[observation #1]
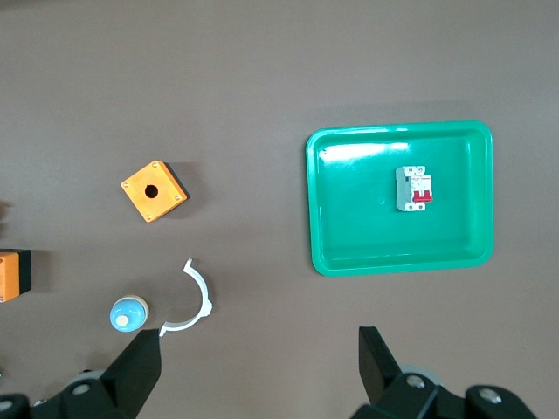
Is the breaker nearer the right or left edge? right
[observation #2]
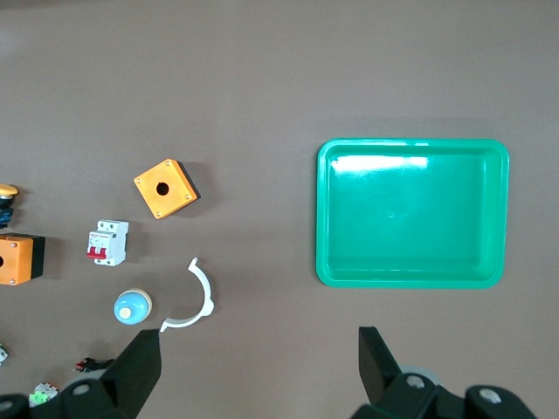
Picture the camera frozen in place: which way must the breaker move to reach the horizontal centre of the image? right
